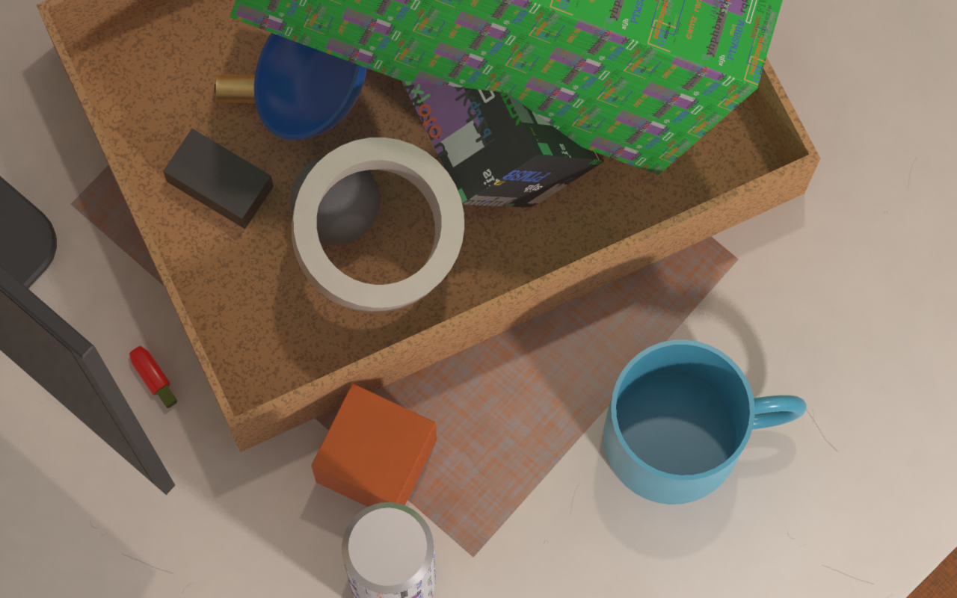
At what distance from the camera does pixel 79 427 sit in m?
1.621

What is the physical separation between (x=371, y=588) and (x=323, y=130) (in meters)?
0.306

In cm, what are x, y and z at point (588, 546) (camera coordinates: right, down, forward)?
(6.8, 15.5, 160.5)

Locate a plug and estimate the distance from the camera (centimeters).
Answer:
(152, 375), 162.0 centimeters

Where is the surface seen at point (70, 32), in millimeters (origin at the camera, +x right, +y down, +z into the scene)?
(-264, -173, 1663)

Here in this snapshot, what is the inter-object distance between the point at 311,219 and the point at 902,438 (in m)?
0.400

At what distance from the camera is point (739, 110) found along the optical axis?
1675 mm

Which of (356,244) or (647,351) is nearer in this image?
(647,351)

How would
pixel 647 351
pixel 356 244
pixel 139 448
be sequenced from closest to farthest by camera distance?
pixel 139 448
pixel 647 351
pixel 356 244

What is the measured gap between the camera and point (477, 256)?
5.409 ft

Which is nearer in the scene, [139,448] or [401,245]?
[139,448]

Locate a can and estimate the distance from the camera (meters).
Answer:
(389, 553), 1.468 meters

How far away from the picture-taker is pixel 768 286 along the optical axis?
1649 mm

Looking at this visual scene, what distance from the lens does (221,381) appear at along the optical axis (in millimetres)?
1627

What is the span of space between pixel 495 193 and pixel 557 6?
0.638 ft

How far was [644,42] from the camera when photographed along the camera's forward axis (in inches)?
56.15

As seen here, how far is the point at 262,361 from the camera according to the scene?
163.0 cm

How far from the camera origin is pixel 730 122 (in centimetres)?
167.3

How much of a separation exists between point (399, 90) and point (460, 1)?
23.7 centimetres
